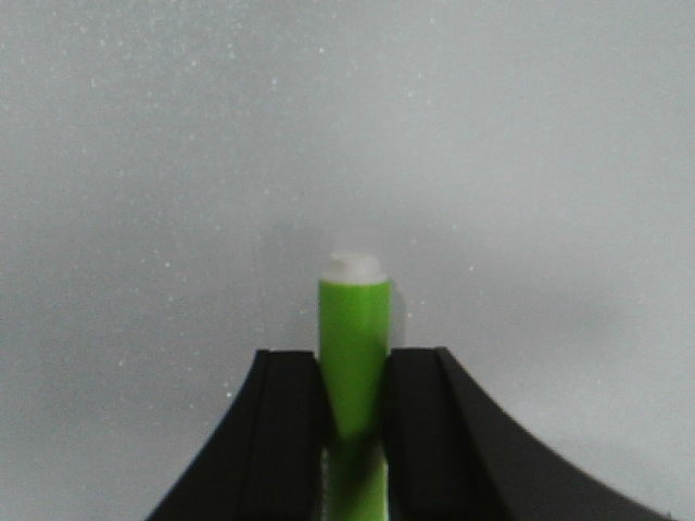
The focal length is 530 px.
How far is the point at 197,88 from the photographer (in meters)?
0.12

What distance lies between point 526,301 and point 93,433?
10.8cm

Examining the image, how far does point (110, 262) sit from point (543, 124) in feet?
0.35

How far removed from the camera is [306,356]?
107 millimetres

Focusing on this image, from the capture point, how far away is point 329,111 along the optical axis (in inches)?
4.89

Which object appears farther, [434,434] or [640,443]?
[640,443]

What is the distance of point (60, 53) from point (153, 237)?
46mm

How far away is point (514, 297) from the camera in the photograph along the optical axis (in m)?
0.13

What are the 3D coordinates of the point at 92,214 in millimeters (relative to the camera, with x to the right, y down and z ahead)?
(-59, -8, 126)

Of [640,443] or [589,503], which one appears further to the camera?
[640,443]

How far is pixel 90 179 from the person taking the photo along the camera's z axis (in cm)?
12.5

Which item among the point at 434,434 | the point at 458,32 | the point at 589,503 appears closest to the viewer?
the point at 589,503

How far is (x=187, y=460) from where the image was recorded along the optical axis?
0.427 feet

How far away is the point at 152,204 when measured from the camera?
0.412ft

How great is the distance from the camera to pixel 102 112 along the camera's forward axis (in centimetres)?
12.4

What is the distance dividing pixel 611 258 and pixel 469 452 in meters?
0.07

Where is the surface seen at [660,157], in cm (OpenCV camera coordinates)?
(7.4, -2.1, 12.5)

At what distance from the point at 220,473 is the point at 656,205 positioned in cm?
11.2

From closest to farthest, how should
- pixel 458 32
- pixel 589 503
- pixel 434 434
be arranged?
1. pixel 589 503
2. pixel 434 434
3. pixel 458 32

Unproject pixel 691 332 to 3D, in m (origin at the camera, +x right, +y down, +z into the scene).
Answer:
(0.083, 0.020, 0.128)

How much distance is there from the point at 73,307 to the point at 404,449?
87 mm

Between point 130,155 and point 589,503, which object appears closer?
point 589,503

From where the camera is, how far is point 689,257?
12.7 cm
